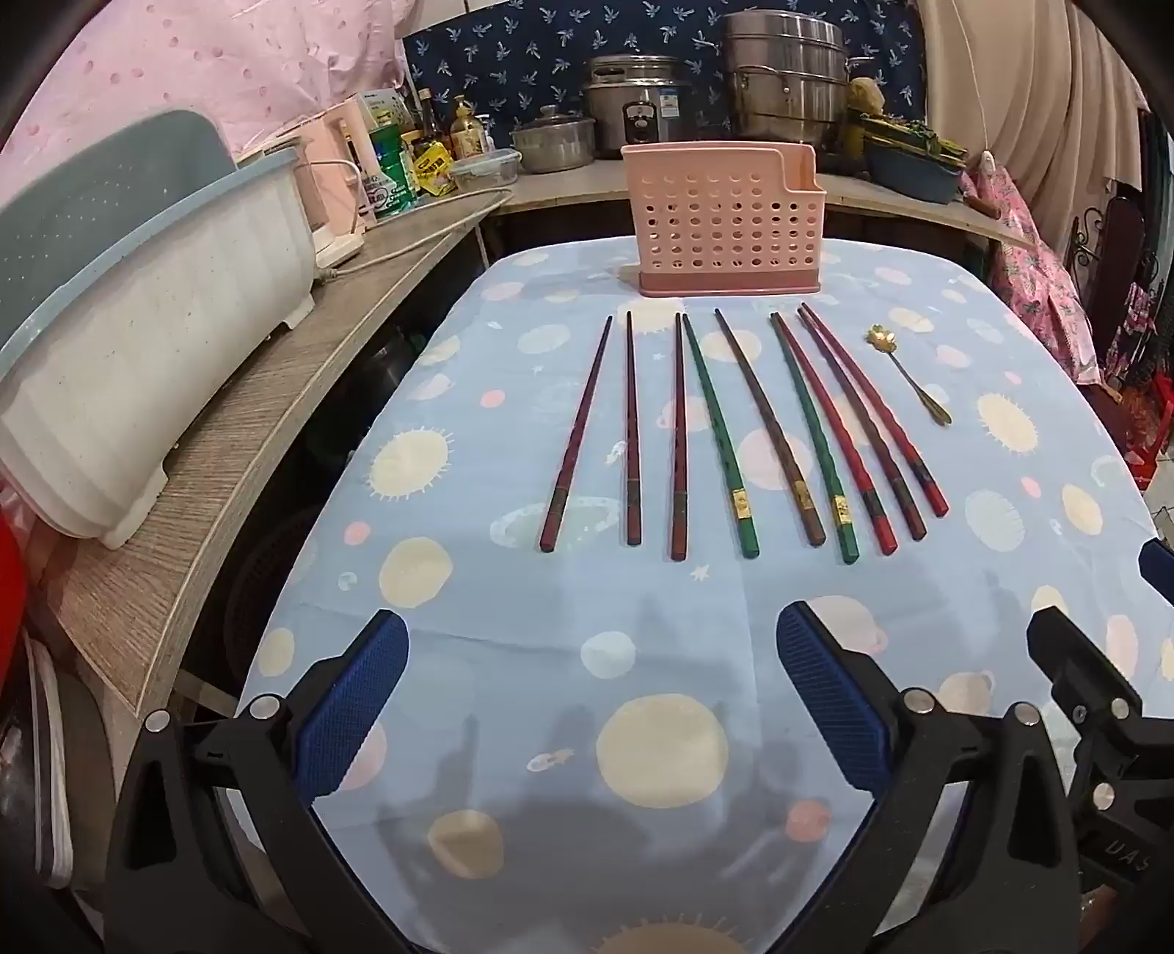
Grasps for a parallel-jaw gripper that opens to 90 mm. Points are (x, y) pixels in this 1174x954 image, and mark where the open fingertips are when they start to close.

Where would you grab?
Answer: [[856, 332], [905, 349]]

